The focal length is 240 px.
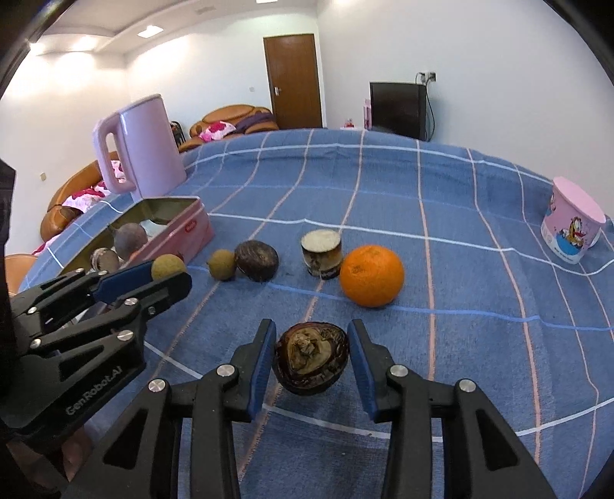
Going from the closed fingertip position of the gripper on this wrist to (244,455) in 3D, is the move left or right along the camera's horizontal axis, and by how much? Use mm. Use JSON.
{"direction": "left", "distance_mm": 37}

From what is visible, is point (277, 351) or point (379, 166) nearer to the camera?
point (277, 351)

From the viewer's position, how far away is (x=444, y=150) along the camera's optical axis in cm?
28.3

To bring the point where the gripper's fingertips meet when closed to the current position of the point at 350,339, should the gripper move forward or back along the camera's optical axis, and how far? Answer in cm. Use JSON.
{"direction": "back", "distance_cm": 2.1}

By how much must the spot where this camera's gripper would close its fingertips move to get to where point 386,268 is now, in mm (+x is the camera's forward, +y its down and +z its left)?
(19, -34, -49)

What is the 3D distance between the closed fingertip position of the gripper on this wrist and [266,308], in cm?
5.4

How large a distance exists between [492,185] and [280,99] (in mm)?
4174

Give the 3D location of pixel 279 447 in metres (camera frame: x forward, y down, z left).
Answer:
(0.098, 0.099, 0.016)

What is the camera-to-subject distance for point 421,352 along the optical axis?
0.13 meters

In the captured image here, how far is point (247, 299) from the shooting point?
180 millimetres

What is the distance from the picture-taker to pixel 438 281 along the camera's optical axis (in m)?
0.17

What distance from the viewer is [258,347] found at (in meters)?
0.09

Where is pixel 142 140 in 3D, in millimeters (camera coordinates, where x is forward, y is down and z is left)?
(314, -232, 315)

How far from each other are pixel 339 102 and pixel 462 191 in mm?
3424

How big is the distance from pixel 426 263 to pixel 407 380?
147 millimetres

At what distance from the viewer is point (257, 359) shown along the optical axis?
0.08 m

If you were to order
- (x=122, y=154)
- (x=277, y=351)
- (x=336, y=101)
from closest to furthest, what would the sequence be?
1. (x=277, y=351)
2. (x=122, y=154)
3. (x=336, y=101)

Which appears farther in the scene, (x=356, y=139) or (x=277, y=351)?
(x=356, y=139)

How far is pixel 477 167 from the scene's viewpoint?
0.26 meters

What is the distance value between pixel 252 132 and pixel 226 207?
306.7 cm

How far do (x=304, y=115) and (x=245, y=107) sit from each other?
3.572 feet

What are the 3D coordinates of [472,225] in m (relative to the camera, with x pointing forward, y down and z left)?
(0.228, -0.046, -0.193)

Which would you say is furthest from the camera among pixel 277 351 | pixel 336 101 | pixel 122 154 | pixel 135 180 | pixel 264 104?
pixel 264 104

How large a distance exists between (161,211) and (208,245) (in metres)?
0.12

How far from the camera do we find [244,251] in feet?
0.61

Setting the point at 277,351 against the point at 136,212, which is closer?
the point at 277,351

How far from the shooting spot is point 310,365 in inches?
3.94
